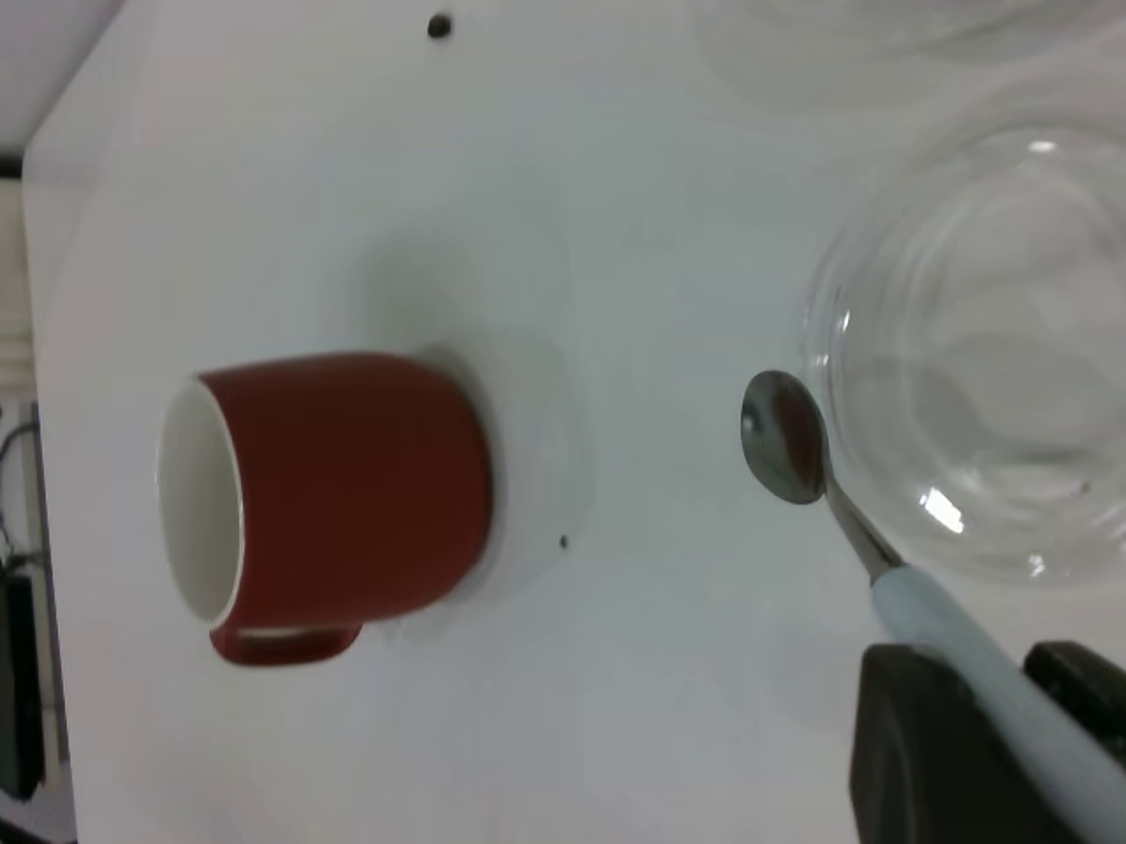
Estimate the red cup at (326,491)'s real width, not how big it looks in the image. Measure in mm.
That'd be about 111 mm.

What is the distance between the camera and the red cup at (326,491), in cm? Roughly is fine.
Estimated at 31 cm.

